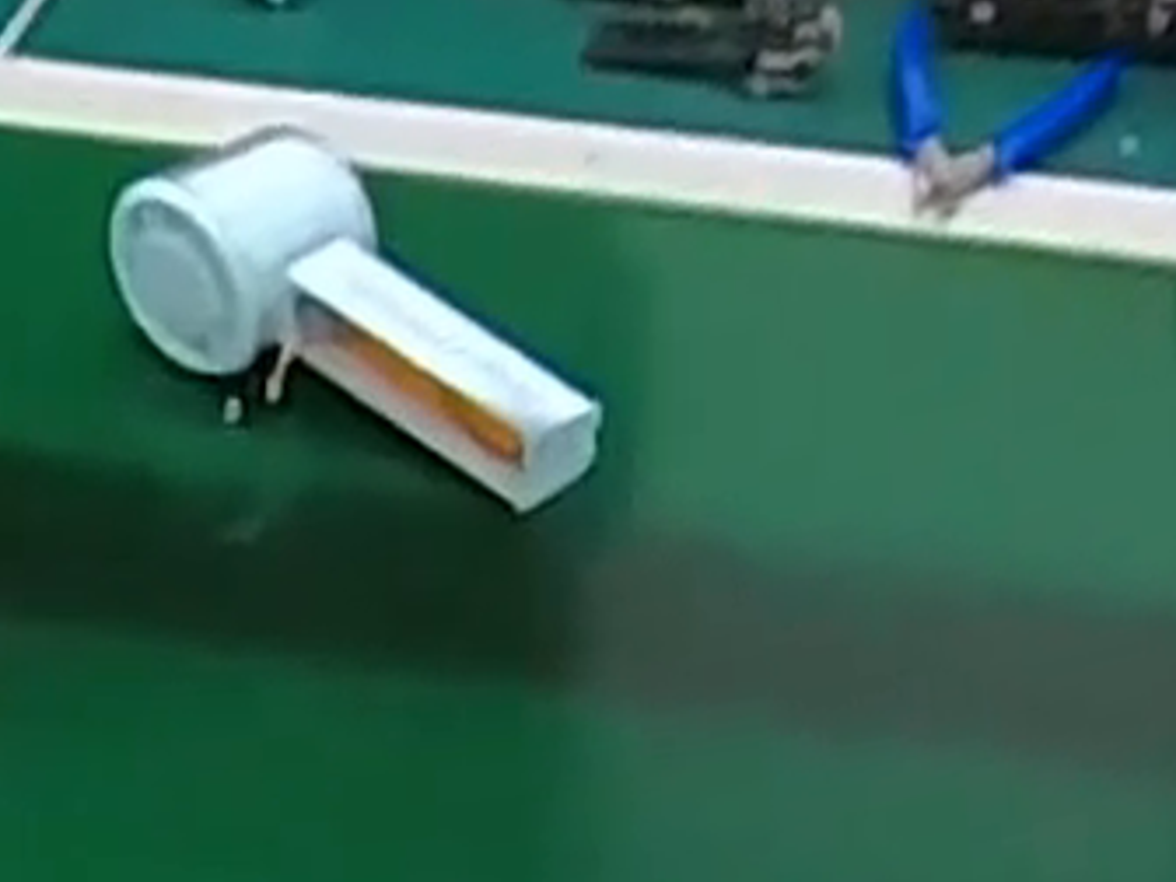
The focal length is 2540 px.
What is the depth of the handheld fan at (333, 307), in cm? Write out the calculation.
Opposite edges: (167, 168), (523, 512)
Actual span across the view ≈ 14.1 cm
Apparent span = sqrt((523 - 167)^2 + (512 - 168)^2) = 495 px
Distance = focal length * actual span / apparent span = 2540 * 14.1 / 495 = 72.4 cm
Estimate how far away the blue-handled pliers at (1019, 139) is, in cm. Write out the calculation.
Opposite edges: (889, 73), (1124, 73)
Actual span across the view ≈ 8.0 cm
Apparent span = 1124 - 889 = 235 px
Distance = focal length * actual span / apparent span = 2540 * 8.0 / 235 = 86.5 cm
